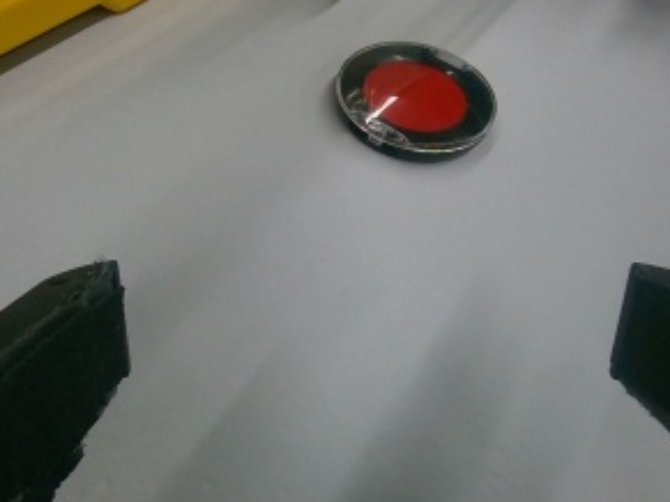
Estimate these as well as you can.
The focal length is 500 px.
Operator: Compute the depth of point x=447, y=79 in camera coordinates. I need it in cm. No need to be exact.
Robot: 20 cm.
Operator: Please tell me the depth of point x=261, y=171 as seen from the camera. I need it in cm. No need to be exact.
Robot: 17 cm.
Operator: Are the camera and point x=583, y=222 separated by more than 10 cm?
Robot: Yes.
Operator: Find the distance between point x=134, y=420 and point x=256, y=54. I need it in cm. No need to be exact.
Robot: 15 cm.
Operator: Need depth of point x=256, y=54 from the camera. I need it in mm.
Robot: 210 mm.
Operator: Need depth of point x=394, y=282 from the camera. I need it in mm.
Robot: 155 mm.
